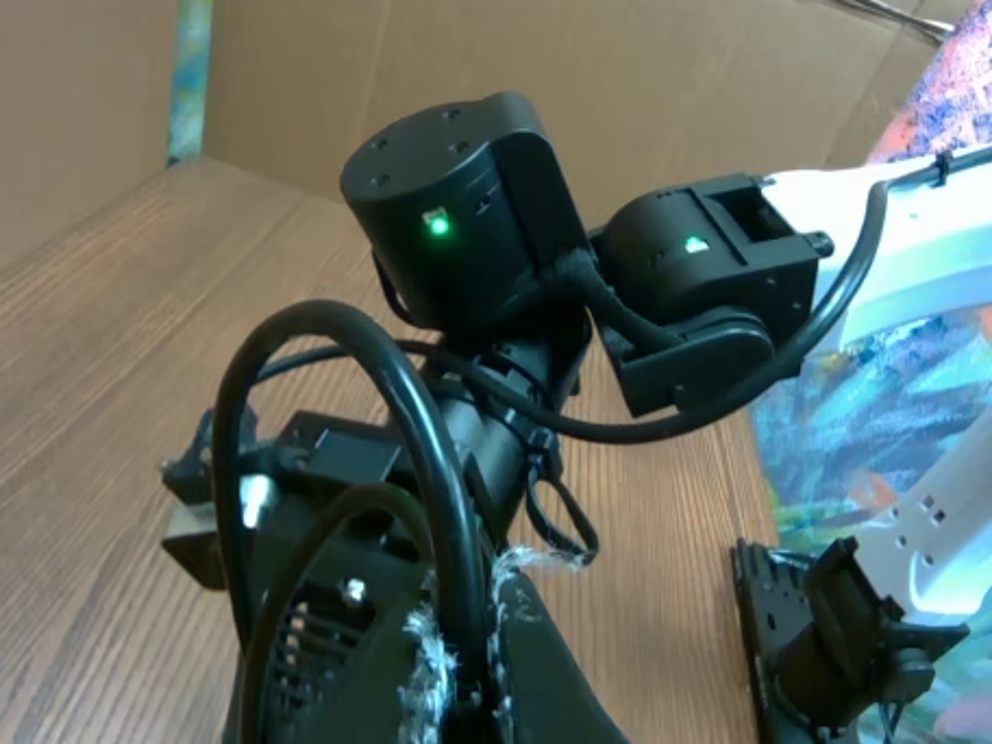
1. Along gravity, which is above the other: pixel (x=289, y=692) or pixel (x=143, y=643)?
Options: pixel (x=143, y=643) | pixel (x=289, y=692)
pixel (x=289, y=692)
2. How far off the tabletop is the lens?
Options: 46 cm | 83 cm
46 cm
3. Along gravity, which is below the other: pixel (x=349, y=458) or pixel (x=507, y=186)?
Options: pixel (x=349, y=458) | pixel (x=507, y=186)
pixel (x=349, y=458)
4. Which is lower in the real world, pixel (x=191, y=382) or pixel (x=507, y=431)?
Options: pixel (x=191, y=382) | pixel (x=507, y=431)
pixel (x=191, y=382)
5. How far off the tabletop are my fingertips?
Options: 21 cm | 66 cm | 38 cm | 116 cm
38 cm
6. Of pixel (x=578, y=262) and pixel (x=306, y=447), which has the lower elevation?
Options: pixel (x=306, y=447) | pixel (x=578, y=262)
pixel (x=306, y=447)
